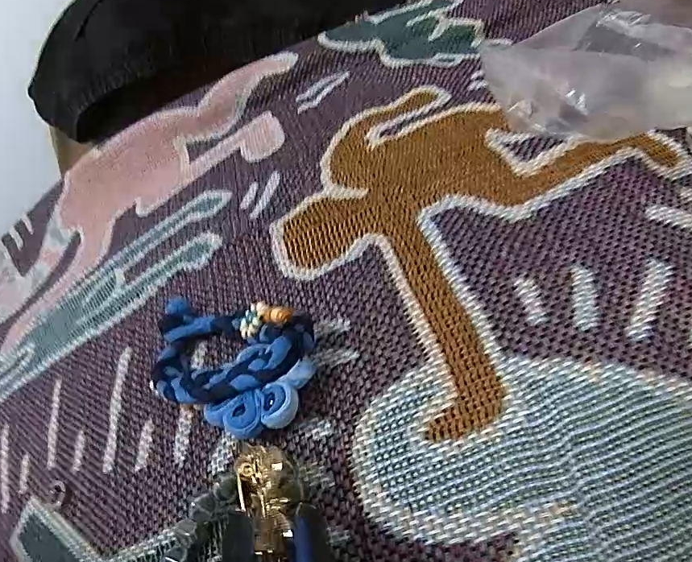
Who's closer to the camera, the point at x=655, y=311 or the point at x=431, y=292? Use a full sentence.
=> The nearer to the camera, of the point at x=655, y=311 and the point at x=431, y=292, is the point at x=655, y=311.
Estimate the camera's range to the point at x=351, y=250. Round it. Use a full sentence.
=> As far as I can tell, the point at x=351, y=250 is 0.19 meters from the camera.
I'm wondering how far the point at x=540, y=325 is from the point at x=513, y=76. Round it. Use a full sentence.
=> Measured in 3D, the distance from the point at x=513, y=76 to the point at x=540, y=325 is 0.09 meters.
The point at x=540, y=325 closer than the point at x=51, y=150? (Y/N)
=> Y
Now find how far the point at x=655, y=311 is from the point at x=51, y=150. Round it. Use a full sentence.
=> The distance separating the point at x=51, y=150 and the point at x=655, y=311 is roughly 1.75 meters.
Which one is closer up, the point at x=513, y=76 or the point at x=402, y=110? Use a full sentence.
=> When the point at x=513, y=76 and the point at x=402, y=110 are compared by distance to the camera, the closer is the point at x=513, y=76.
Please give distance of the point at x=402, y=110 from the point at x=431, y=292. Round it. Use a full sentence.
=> The segment joining the point at x=402, y=110 and the point at x=431, y=292 has a length of 0.13 meters.
